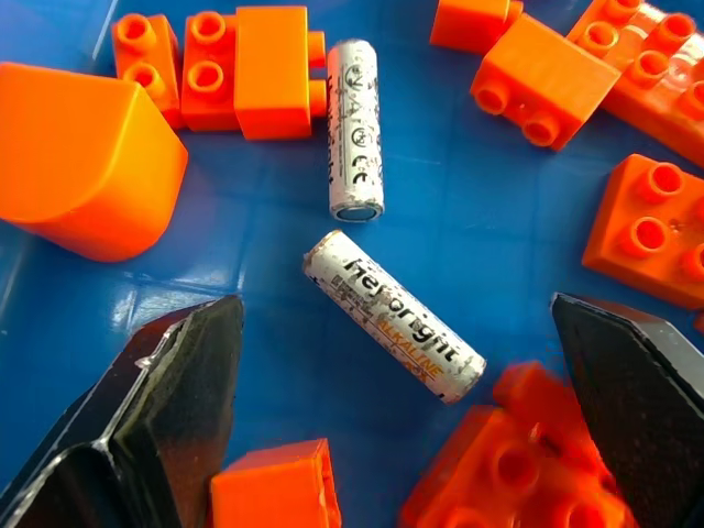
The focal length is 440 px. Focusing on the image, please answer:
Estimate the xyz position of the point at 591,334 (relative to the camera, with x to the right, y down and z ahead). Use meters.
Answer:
(0.046, 0.013, 0.081)

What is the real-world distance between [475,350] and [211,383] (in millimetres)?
64

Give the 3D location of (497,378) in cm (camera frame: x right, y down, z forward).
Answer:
(3.7, 2.8, 10.6)

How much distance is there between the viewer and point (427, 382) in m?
0.10

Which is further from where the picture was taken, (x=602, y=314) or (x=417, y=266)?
(x=417, y=266)

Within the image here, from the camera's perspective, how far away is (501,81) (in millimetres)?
116

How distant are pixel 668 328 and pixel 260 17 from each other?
116 mm

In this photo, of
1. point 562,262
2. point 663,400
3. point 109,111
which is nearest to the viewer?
point 663,400

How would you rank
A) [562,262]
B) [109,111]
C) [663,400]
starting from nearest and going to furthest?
1. [663,400]
2. [109,111]
3. [562,262]

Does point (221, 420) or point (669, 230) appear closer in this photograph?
point (221, 420)

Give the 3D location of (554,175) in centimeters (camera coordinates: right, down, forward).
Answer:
(5.8, -2.5, 12.0)

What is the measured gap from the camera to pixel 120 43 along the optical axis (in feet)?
0.37

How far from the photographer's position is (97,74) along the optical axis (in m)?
0.13

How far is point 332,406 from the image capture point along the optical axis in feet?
0.34

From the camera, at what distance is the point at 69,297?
0.11m

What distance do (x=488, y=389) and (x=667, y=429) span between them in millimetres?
45

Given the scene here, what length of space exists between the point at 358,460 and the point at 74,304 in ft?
0.26

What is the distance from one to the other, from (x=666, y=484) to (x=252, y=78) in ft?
0.38

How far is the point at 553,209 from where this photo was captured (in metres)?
0.12

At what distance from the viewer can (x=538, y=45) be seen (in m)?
0.11

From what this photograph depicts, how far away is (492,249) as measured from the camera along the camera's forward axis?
11.3cm

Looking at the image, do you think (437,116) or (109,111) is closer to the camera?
(109,111)

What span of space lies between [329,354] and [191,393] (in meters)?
0.04
